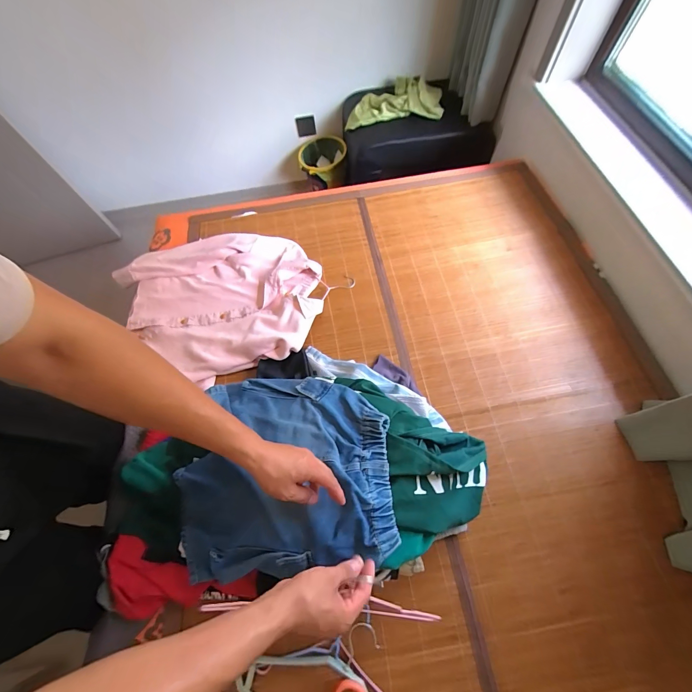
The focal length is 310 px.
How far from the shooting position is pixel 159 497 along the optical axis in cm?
65.4

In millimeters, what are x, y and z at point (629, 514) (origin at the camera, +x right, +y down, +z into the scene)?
(602, 358, 652)

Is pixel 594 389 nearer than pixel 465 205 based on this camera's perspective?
Yes

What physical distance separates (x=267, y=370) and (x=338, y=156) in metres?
1.29

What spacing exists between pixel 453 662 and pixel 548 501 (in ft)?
1.18

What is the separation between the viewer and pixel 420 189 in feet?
3.65

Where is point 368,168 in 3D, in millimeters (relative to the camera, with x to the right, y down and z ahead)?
(100, -797, 1385)

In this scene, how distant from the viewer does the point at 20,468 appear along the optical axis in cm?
49.7

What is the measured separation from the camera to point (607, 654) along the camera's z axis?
1.854 ft

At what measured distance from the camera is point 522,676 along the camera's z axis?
0.56m

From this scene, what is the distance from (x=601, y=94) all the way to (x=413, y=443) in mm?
1349

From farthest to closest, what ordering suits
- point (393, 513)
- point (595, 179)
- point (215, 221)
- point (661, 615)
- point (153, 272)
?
point (595, 179) → point (215, 221) → point (153, 272) → point (661, 615) → point (393, 513)

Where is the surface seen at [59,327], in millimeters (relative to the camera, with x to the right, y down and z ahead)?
(-268, -18, 287)

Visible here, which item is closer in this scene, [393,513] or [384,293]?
[393,513]

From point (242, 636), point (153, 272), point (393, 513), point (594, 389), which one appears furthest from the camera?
point (153, 272)

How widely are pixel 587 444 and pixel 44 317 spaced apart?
97.8 centimetres

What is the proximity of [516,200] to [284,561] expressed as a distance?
129.8 centimetres

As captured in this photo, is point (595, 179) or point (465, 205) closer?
point (465, 205)

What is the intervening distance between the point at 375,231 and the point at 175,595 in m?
1.06

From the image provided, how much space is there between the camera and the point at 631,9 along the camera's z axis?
101.4 centimetres

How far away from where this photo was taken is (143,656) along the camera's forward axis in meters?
0.30

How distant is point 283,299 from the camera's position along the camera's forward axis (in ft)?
2.79

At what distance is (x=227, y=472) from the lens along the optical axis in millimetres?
577
